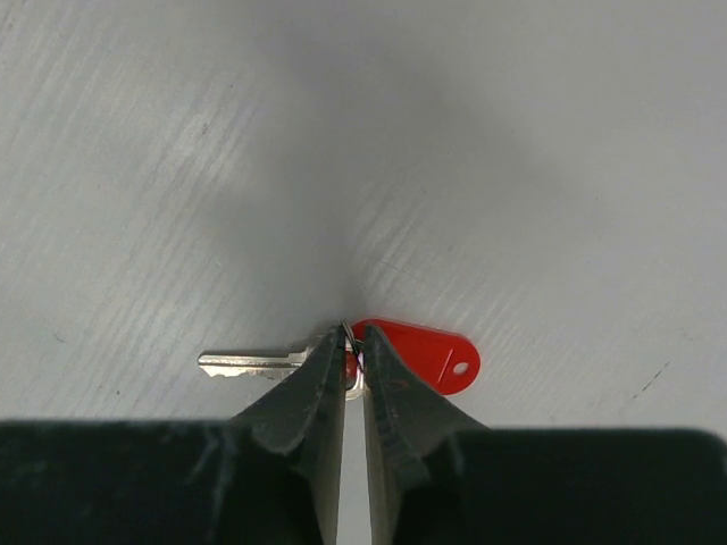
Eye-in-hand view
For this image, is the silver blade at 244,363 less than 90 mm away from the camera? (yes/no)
No
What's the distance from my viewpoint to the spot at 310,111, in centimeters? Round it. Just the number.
14
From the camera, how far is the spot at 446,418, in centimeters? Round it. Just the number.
8
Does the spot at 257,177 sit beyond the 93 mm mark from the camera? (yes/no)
Yes
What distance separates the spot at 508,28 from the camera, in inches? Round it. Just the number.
5
